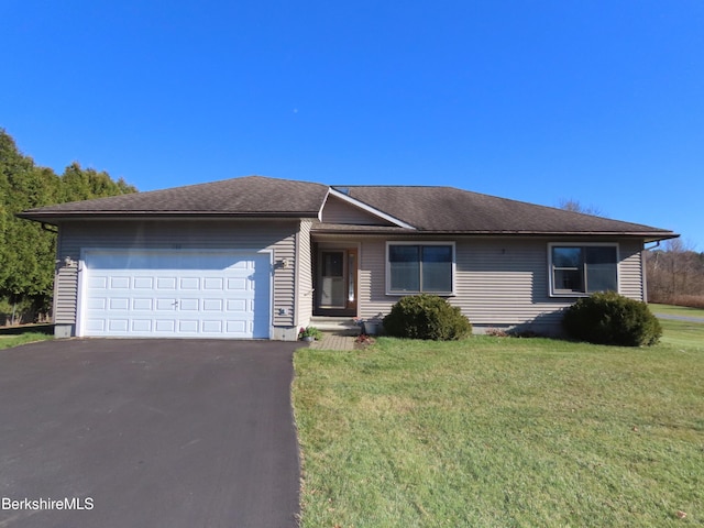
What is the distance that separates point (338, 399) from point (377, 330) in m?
5.76

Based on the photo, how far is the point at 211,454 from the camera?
10.9ft

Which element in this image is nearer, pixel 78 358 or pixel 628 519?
pixel 628 519

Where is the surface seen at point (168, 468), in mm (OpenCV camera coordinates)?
(-1537, 1712, 3082)

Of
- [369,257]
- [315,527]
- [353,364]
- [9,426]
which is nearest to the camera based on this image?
[315,527]

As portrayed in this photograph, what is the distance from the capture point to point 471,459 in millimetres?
3314

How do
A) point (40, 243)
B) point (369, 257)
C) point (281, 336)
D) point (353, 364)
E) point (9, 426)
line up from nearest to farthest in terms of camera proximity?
point (9, 426) < point (353, 364) < point (281, 336) < point (369, 257) < point (40, 243)

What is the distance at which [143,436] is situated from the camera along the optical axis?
12.1 ft

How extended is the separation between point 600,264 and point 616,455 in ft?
29.4

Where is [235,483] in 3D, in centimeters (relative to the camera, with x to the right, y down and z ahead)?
(-91, 172, 288)

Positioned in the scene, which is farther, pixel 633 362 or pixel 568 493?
pixel 633 362

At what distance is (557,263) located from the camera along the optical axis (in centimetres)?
1091

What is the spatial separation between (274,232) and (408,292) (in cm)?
432

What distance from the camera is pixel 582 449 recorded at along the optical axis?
3.59 meters

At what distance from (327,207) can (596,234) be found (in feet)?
25.9

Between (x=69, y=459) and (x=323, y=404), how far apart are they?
2.56 meters

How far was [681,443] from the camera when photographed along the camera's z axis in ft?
12.4

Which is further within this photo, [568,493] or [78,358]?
[78,358]

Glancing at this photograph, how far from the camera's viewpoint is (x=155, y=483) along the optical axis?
284 cm

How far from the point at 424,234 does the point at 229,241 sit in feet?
17.9

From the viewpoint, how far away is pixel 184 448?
345 centimetres

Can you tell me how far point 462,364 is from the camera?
272 inches

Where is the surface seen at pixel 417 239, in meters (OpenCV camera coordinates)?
(1.95, -0.74, 10.95)
